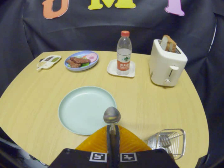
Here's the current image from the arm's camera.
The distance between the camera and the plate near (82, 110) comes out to 0.336m.
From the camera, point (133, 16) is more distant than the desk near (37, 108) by 0.204m.
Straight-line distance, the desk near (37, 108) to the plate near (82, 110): 0.220m.
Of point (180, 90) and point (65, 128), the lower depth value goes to point (65, 128).
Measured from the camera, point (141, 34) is 0.627m away.
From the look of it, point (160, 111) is 0.323m from the camera.
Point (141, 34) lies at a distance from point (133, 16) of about 0.170m.
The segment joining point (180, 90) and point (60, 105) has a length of 0.516m.
